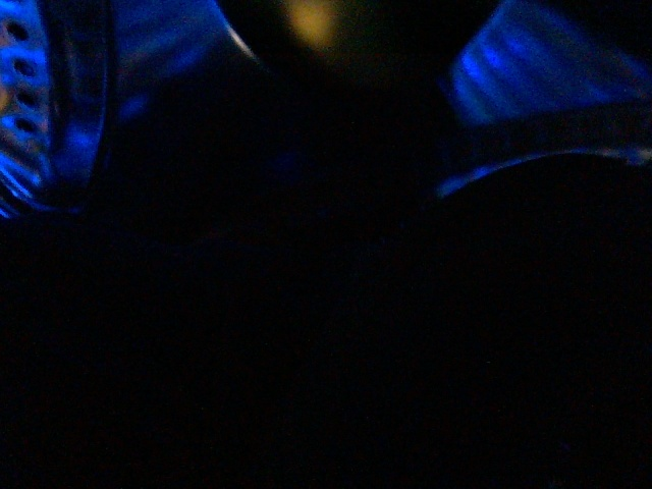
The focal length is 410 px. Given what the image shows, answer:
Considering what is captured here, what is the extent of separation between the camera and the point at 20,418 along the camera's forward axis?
66 millimetres

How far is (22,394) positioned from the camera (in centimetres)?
6.7

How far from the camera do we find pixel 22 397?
6.7 cm

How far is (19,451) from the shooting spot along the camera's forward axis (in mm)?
58
